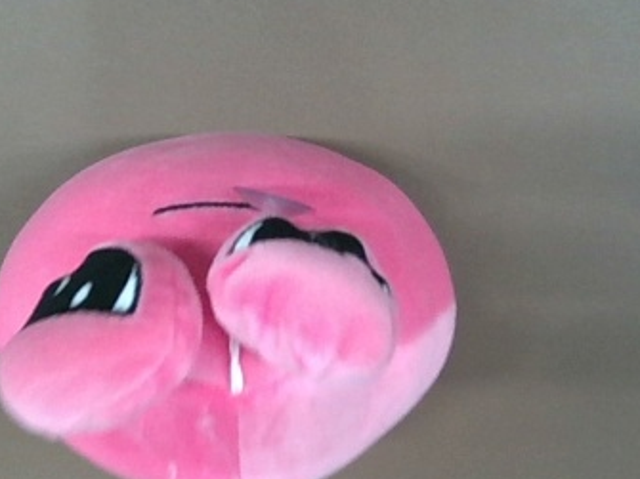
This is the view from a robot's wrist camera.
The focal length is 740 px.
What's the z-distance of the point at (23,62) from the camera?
about 13.3 inches
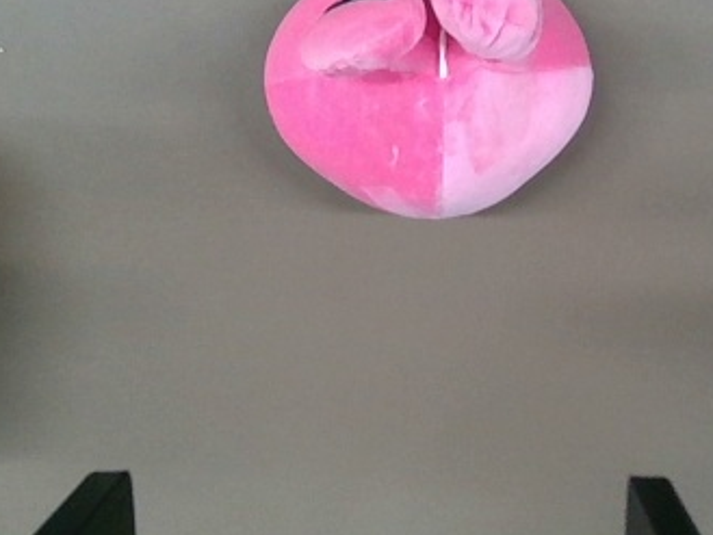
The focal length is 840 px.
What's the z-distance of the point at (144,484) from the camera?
about 26.4 inches
